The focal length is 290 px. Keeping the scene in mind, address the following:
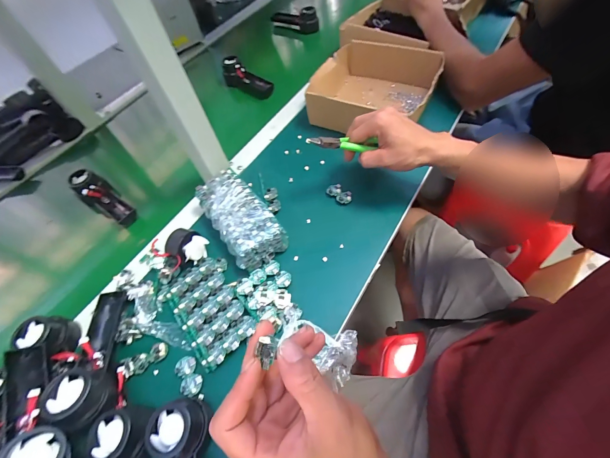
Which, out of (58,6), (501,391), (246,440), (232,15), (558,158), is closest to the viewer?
(246,440)

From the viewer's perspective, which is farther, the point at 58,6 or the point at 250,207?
the point at 58,6

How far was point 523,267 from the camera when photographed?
32.04 inches

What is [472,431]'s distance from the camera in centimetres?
32.7

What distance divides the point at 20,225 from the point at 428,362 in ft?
7.475

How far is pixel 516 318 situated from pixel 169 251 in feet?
1.733

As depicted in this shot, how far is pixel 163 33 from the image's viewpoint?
13.24 inches

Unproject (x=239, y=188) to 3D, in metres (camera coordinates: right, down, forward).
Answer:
(-0.104, -0.063, 0.454)

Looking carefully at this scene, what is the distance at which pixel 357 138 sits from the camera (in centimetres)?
41.2

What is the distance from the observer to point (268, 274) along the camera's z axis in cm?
41.4

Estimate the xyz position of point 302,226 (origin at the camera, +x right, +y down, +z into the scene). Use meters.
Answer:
(-0.003, -0.004, 0.466)

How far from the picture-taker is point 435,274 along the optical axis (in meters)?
0.581

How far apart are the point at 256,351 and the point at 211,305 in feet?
0.619

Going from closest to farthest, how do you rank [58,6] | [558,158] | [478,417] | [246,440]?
[246,440]
[478,417]
[558,158]
[58,6]

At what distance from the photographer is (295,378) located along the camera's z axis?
194 mm

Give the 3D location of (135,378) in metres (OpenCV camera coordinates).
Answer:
(-0.215, 0.190, 0.364)

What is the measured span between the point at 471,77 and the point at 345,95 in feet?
0.768

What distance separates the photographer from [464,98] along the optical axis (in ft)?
1.729

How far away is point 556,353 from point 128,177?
986 mm

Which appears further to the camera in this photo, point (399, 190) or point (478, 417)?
point (399, 190)

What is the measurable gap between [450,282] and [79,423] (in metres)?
0.582

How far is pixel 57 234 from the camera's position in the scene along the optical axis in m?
1.887

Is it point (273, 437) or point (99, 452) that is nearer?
point (273, 437)
